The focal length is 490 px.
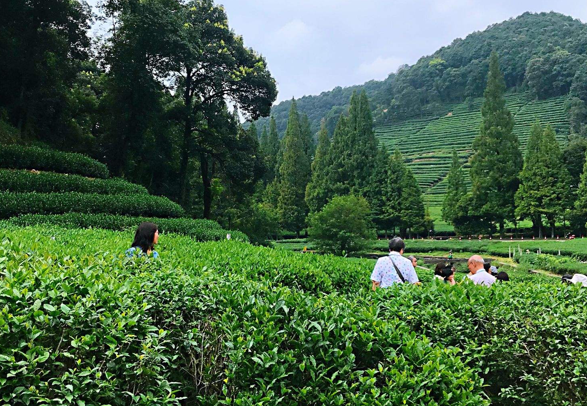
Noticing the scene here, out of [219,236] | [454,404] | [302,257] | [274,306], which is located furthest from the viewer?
[219,236]

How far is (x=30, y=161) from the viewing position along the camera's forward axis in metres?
15.1

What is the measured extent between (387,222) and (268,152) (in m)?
21.6

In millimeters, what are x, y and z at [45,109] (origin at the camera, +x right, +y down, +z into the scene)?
(-10569, -3992, 20908)

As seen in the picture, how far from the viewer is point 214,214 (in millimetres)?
34337

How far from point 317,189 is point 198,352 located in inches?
1842

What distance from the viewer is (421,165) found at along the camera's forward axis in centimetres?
7956

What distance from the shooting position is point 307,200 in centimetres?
5108

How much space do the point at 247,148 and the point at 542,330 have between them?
22994mm

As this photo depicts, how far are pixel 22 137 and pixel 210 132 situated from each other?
8.97m

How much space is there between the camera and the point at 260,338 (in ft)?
8.97

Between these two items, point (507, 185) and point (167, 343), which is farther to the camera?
point (507, 185)

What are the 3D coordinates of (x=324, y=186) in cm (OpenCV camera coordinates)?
(315, -168, 4982)

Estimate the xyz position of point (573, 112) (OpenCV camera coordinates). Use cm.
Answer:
(4281, -1379, 7475)

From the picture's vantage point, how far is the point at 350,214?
33.3 meters

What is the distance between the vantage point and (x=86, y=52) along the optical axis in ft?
78.1

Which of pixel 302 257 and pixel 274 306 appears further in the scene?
pixel 302 257

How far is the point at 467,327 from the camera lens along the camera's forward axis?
410cm

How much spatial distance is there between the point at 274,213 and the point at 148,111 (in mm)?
23490

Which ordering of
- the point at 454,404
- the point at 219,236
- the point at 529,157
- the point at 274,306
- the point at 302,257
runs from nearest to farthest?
the point at 454,404, the point at 274,306, the point at 302,257, the point at 219,236, the point at 529,157

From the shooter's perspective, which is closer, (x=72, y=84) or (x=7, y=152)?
(x=7, y=152)

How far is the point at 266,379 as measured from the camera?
2593 mm

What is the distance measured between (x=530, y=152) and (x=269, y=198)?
2746 cm
